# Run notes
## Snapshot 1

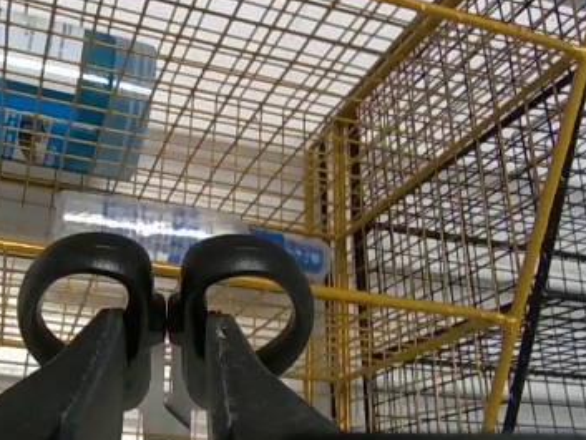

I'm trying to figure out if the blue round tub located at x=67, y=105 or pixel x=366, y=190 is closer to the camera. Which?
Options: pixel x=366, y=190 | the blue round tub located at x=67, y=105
the blue round tub located at x=67, y=105
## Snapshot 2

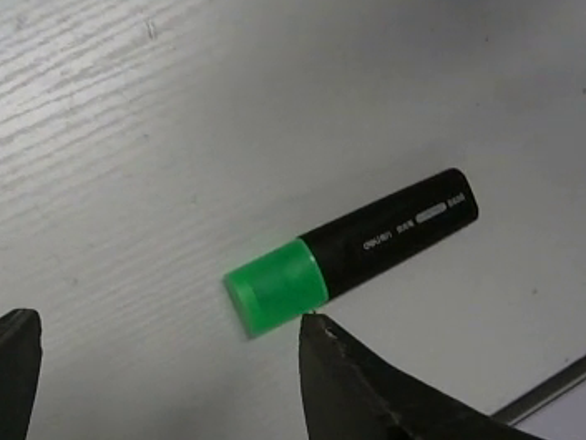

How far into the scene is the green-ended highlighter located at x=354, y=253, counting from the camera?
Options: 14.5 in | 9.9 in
9.9 in
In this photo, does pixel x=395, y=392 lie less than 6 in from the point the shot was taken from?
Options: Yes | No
Yes
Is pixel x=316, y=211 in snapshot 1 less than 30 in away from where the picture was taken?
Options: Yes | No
Yes
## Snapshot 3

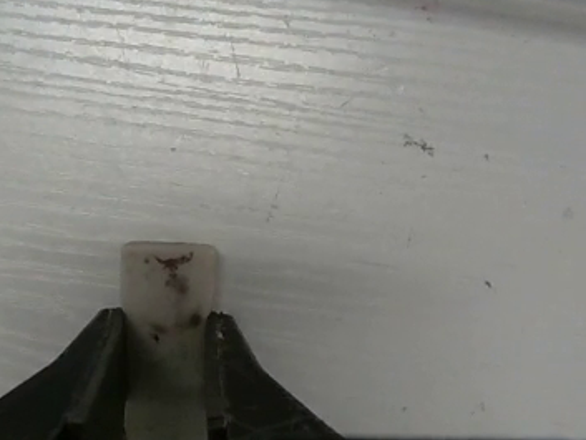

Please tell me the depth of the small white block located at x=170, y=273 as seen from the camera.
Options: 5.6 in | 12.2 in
5.6 in
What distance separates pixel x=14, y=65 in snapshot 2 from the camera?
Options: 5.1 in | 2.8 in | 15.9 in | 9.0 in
9.0 in
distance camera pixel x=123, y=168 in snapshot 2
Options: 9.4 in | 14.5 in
9.4 in
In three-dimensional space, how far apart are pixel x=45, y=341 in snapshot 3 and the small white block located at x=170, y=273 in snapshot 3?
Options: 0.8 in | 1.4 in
1.4 in
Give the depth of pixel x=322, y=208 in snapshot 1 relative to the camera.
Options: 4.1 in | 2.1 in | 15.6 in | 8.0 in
15.6 in
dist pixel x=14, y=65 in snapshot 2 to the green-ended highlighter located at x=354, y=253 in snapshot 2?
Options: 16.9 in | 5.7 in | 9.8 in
5.7 in
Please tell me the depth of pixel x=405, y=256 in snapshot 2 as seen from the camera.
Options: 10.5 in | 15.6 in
10.5 in
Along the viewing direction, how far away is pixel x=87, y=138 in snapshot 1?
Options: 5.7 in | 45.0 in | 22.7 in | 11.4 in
11.4 in
